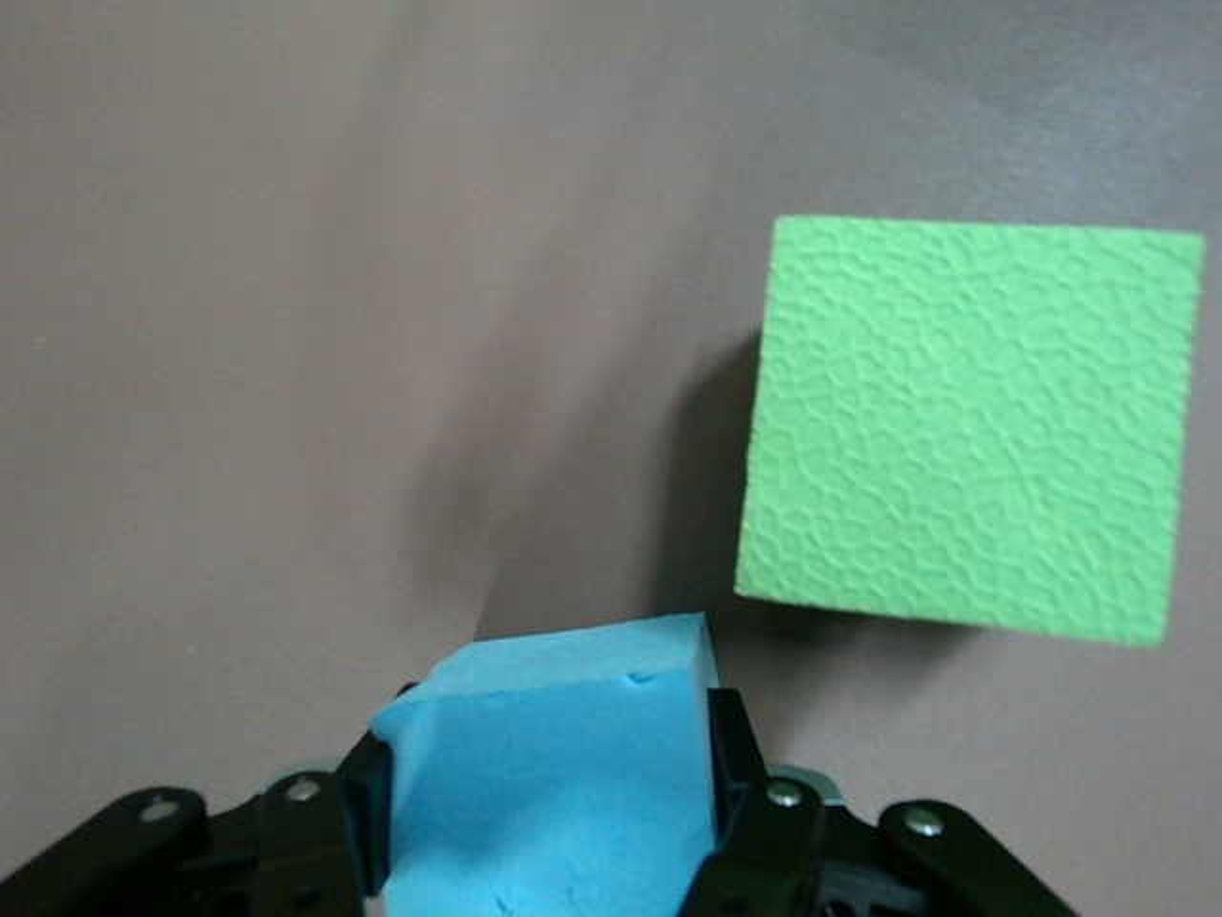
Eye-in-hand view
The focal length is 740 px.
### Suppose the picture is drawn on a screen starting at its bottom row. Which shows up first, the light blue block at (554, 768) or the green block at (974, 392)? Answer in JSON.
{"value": "the light blue block"}

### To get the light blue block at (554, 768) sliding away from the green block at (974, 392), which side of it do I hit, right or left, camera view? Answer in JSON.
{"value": "right"}

